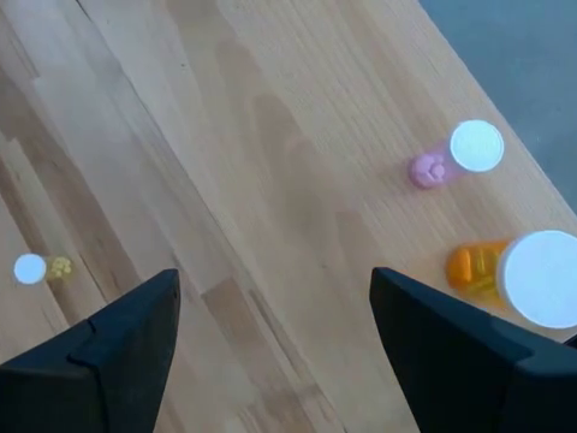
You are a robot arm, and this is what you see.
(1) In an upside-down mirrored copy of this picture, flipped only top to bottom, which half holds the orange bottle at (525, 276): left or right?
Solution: right
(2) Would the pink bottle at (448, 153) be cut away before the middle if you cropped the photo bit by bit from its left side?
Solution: no
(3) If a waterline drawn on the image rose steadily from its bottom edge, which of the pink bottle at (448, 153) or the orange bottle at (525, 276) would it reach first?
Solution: the orange bottle
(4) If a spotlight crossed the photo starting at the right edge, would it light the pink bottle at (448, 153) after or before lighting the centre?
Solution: before
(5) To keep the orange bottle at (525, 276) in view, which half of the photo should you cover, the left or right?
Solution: left
